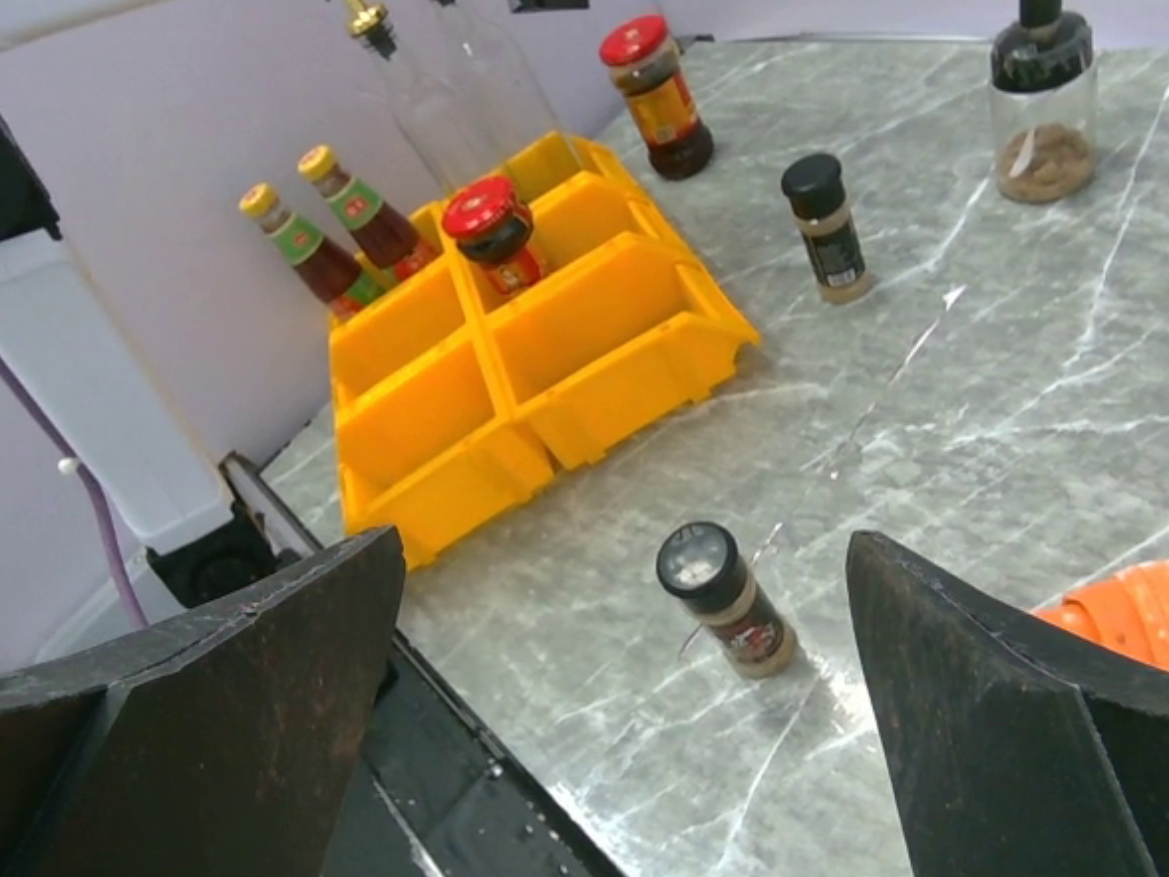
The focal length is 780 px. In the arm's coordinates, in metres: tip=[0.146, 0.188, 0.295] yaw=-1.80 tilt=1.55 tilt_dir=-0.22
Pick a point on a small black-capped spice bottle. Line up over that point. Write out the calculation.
Small black-capped spice bottle: at (700, 565)
Going straight down, the gripper lands at: (903, 857)
Offset right in the picture ~ -0.053 m
Offset up in the picture ~ 0.110 m
Picture right, in the arm's axes = (cos(yaw), sin(yaw)) = (cos(-1.80), sin(-1.80)) = (-0.227, -0.974)
Picture up, in the arm's axes = (-sin(yaw), cos(yaw)) = (0.974, -0.227)
Move = offset right * picture right + offset up * picture up = -0.053 * (-0.227, -0.974) + 0.110 * (0.974, -0.227) = (0.119, 0.027) m
New position = tip + move = (0.146, 0.188) + (0.119, 0.027) = (0.265, 0.215) m
Length of the move = sqrt(0.119**2 + 0.027**2) = 0.122 m
Lined up before the move (within 0.02 m)? 0.122 >= 0.02, so no
